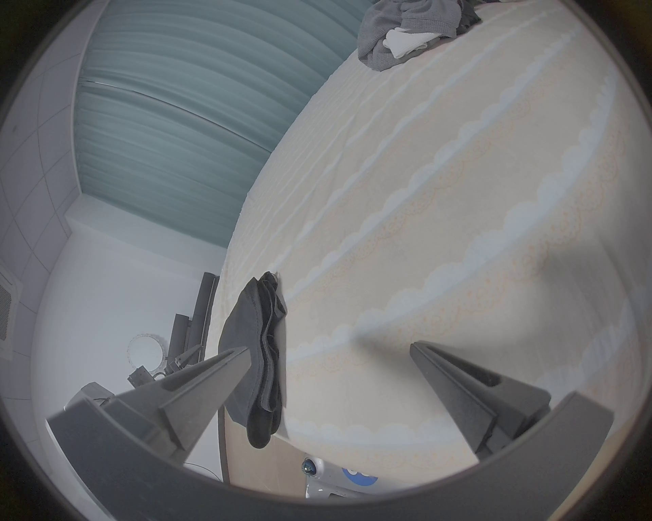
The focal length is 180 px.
Measured from the camera, point (225, 183) is 161.5 cm away.
Between point (287, 204) and point (193, 188), the one that comes first in depth is point (287, 204).
In the depth comparison of point (252, 158) and point (262, 252), the closer one is point (262, 252).
